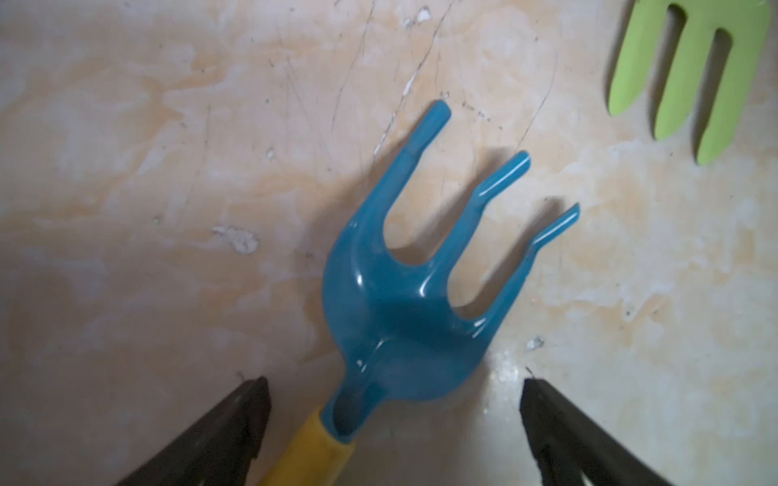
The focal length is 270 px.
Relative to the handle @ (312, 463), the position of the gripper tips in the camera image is higher.
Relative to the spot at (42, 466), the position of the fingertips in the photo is higher.
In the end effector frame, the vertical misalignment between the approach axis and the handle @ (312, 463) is 8 mm down.
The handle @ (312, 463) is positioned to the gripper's left.
